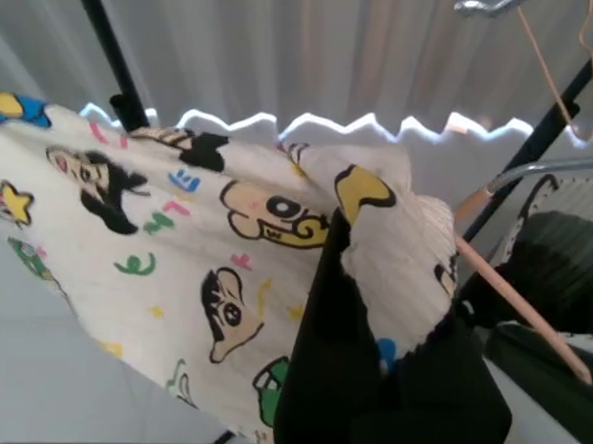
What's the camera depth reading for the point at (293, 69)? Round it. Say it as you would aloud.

one hundred thirty-two centimetres

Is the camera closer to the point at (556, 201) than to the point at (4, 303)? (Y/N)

Y

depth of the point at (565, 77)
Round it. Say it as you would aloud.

one hundred thirty-two centimetres

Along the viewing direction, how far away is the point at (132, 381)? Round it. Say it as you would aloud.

one hundred thirteen centimetres

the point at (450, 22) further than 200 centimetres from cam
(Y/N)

N

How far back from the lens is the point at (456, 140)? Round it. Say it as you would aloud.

one hundred fifty-three centimetres

